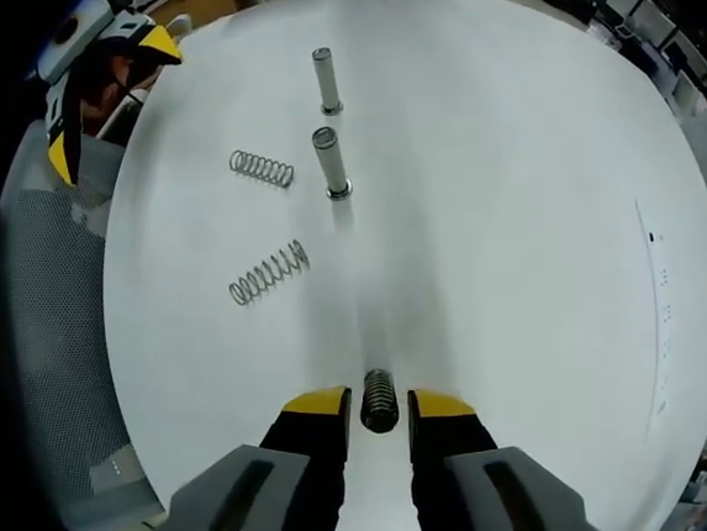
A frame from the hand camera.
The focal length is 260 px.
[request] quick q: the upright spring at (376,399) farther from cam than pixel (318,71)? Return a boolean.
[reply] False
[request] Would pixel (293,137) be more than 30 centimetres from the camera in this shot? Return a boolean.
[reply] False
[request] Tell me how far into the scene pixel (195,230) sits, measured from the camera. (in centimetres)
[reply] About 17.0 centimetres.
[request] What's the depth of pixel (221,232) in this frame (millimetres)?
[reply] About 167 millimetres.
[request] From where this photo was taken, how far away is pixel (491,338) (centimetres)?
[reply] About 14.2 centimetres.
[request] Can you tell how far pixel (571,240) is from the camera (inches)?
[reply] About 5.8 inches.
